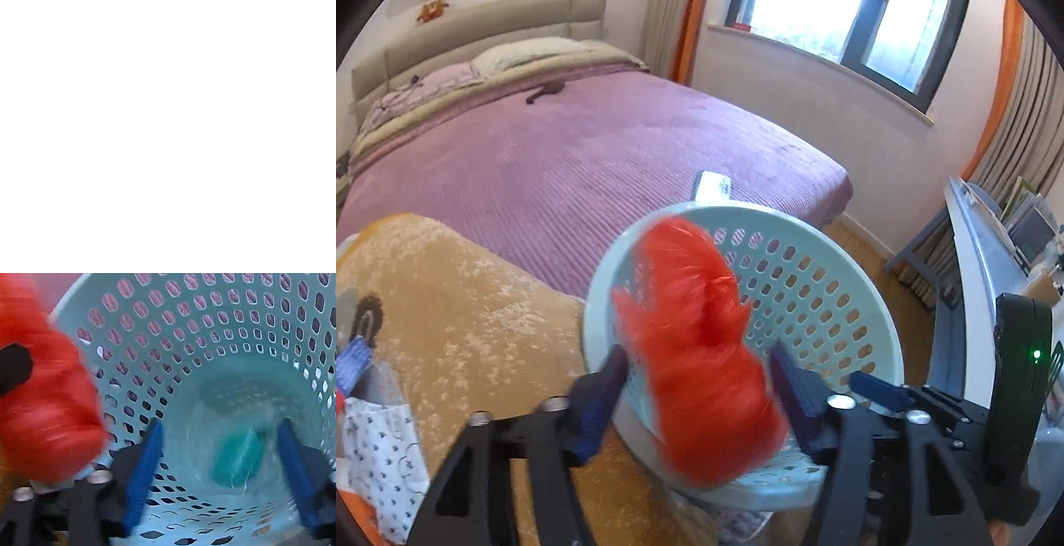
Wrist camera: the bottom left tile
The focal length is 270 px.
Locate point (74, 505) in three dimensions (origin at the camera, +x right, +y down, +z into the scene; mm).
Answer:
(-29, 30, 75)

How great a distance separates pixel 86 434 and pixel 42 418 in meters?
0.025

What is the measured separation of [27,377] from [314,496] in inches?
5.10

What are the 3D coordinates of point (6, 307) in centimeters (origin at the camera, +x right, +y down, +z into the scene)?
(-9.2, -4.9, 12.1)

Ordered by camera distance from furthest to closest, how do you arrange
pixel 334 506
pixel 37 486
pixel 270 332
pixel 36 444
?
1. pixel 270 332
2. pixel 37 486
3. pixel 36 444
4. pixel 334 506

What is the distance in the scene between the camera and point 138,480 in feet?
0.312

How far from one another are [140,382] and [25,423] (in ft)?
0.567

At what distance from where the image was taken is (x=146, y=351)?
27.8 cm

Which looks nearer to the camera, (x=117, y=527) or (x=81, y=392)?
(x=117, y=527)

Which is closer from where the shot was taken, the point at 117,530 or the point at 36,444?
the point at 117,530

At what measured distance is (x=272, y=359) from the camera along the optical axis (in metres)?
0.276

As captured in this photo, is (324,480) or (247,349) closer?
(324,480)

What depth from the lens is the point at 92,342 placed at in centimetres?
24.2

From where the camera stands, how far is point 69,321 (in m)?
0.218

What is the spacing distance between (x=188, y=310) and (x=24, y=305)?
0.592ft

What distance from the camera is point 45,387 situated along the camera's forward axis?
0.129m

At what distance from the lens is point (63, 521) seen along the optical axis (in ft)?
0.258

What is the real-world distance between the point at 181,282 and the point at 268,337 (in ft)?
0.361

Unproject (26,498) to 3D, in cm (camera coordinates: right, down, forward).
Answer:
(-4.9, 3.2, 7.9)

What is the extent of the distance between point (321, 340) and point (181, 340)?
0.146m

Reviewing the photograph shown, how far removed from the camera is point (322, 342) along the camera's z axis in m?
0.206

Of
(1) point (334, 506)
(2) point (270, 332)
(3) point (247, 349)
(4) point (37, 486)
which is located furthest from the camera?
(3) point (247, 349)

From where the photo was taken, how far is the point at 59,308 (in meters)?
0.212
